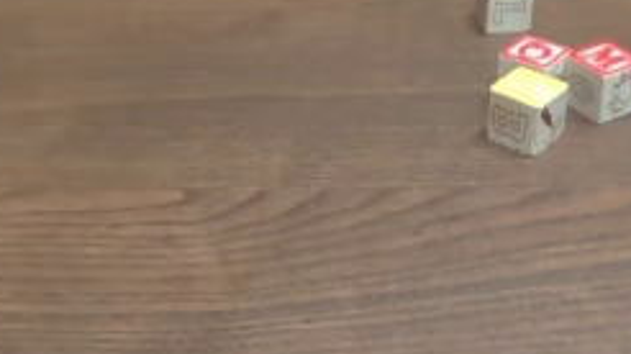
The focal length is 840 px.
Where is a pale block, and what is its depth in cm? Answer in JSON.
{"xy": [601, 67], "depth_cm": 43.5}
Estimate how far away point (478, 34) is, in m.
0.54
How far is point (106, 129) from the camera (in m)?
0.45
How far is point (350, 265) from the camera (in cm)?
35.6
